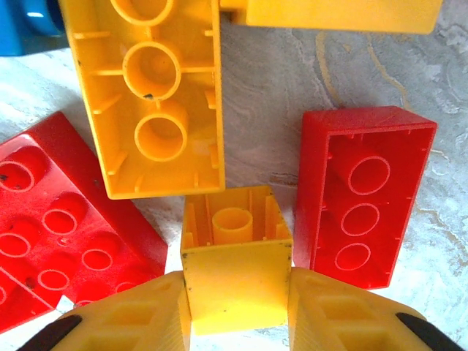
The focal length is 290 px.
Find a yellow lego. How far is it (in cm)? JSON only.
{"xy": [147, 55], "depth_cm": 7.0}
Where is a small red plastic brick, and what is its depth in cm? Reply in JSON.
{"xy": [364, 155], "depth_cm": 8.2}
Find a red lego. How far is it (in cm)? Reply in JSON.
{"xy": [74, 243], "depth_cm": 8.7}
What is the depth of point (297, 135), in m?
0.099
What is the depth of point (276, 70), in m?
0.088
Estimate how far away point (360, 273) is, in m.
0.107
